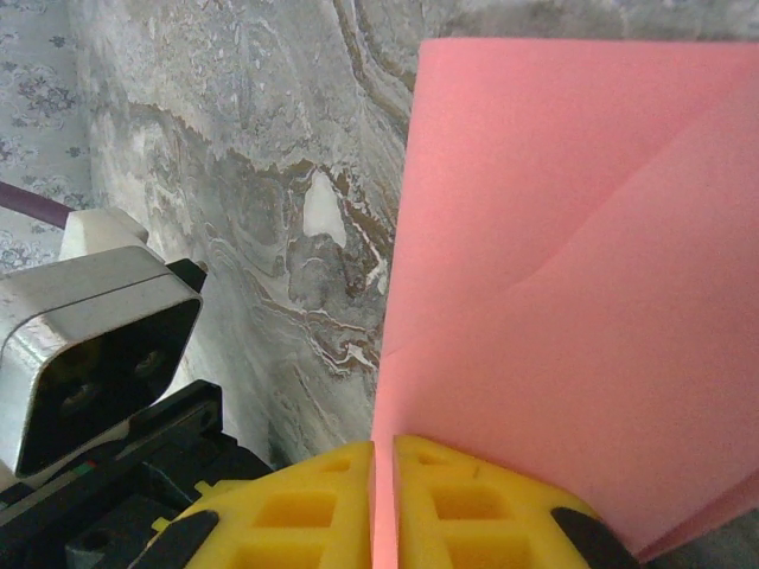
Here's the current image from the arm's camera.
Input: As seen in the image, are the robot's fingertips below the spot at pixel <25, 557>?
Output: no
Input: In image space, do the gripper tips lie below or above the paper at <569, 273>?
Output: below
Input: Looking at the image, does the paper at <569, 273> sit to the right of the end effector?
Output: yes
